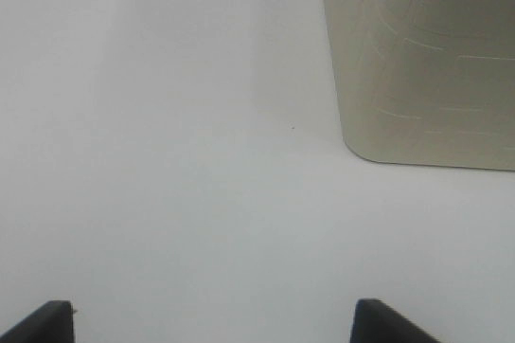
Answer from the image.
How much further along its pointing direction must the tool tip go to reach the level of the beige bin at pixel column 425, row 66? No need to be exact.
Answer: 22 cm
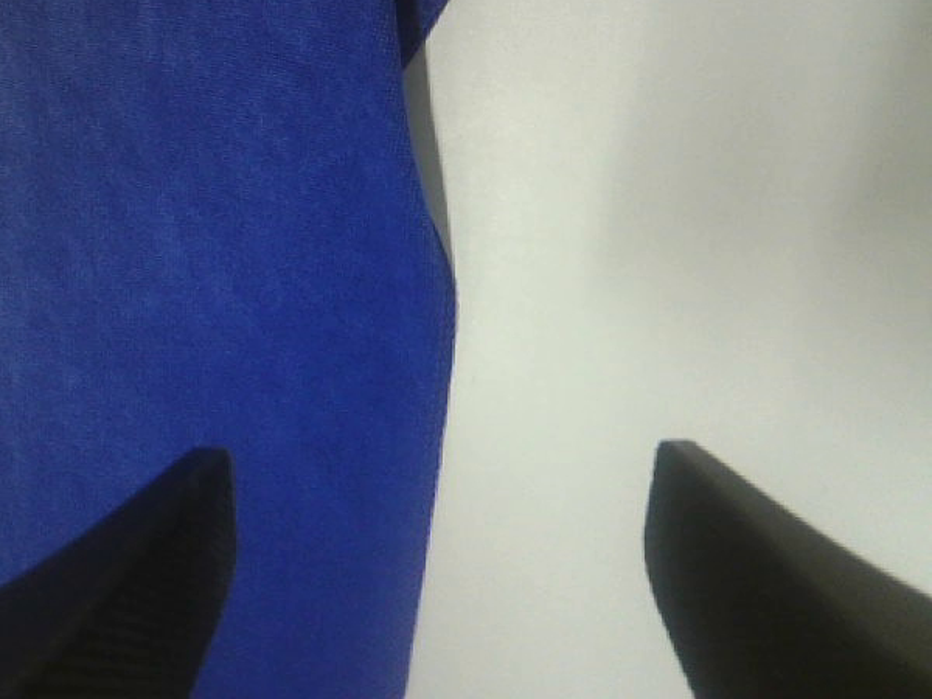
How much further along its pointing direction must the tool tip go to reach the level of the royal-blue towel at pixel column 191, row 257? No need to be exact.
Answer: 18 cm
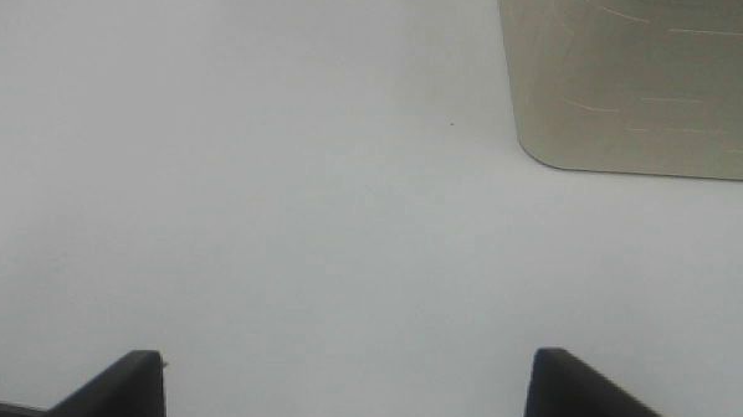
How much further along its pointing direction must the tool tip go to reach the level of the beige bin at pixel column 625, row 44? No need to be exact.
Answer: 22 cm
